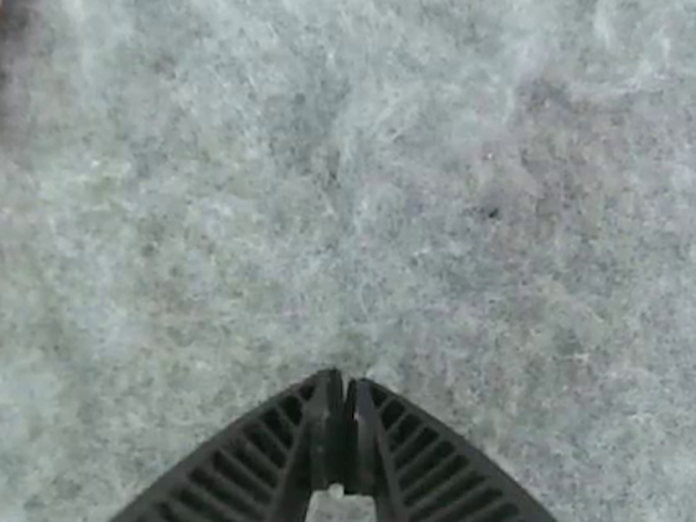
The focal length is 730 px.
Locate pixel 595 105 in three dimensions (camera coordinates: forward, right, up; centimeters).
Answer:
(16.2, 5.5, 3.5)

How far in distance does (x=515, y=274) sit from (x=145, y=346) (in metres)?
0.075

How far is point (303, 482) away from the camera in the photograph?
4.38 inches

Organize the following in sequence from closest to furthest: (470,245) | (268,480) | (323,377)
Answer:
1. (268,480)
2. (323,377)
3. (470,245)

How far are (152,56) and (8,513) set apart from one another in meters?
0.085

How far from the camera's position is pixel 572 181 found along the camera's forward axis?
158mm

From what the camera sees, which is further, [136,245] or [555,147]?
[555,147]

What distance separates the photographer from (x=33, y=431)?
13.1 cm

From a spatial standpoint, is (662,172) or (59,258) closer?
(59,258)

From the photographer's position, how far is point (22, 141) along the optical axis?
13.7 centimetres

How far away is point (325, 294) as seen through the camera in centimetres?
14.4

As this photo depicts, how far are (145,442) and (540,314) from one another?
3.22 inches

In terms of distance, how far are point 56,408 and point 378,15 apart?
98mm

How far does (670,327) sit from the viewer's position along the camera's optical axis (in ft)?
0.521

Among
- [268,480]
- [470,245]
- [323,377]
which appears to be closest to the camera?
[268,480]

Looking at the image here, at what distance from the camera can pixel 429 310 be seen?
14.8 centimetres

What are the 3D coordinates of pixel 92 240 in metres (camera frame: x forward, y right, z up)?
(0.137, -0.046, 0.004)

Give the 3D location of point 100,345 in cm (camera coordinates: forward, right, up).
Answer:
(13.5, -4.4, -1.5)

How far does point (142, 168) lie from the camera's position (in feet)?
0.461

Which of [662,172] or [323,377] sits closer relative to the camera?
[323,377]

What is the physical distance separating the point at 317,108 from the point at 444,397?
0.208 ft

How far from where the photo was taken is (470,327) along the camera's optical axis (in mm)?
149
